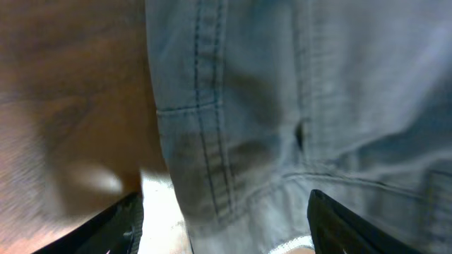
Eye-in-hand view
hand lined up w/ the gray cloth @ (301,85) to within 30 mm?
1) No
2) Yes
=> 1)
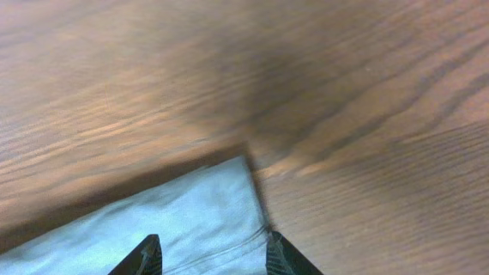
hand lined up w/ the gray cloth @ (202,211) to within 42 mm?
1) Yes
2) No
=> 2)
